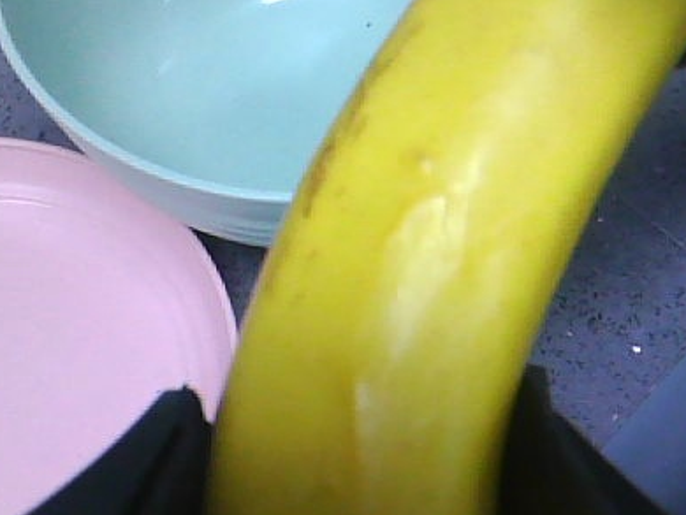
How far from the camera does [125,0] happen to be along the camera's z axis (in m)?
0.343

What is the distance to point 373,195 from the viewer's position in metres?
0.105

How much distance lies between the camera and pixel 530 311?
4.26 inches

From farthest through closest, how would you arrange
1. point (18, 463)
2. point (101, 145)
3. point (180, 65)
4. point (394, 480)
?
point (180, 65) → point (18, 463) → point (101, 145) → point (394, 480)

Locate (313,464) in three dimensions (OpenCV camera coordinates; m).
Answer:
(-0.003, 0.024, 0.101)

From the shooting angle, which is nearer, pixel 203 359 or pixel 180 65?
pixel 203 359

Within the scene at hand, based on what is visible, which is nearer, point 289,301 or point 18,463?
point 289,301

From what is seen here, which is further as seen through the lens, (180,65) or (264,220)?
(180,65)

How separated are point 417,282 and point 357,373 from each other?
1.3 centimetres

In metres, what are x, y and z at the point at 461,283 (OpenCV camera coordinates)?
(0.014, 0.003, 0.103)

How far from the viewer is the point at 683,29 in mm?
120

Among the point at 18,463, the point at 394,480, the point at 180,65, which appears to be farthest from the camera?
the point at 180,65

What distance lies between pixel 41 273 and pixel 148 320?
4.6 cm

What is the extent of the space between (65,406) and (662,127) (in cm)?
26.5

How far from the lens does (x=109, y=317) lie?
1.043 feet

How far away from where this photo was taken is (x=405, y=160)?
106 millimetres

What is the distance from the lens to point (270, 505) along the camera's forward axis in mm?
103

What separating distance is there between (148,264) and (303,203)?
221 millimetres

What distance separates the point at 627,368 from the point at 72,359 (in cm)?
20.1

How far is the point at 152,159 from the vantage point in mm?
326

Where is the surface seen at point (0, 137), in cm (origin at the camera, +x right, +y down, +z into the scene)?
(-14.0, -4.9, 36.1)

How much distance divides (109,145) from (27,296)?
10.4cm

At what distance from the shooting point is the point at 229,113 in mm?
353
